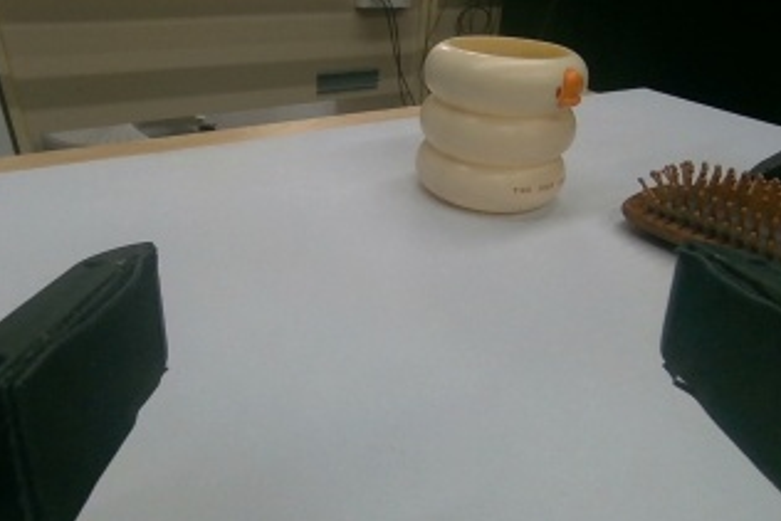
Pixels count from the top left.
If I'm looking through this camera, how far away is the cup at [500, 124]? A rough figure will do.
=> 0.32 meters
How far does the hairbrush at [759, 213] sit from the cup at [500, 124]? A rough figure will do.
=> 0.15 meters
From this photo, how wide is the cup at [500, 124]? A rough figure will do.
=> 0.10 meters
